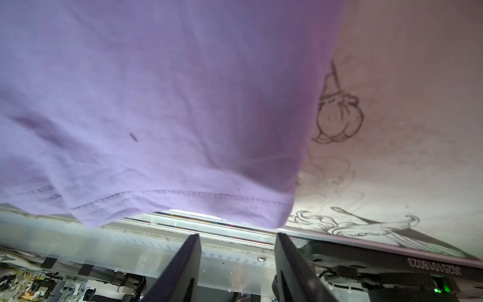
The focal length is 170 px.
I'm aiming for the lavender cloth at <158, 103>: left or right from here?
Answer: Left
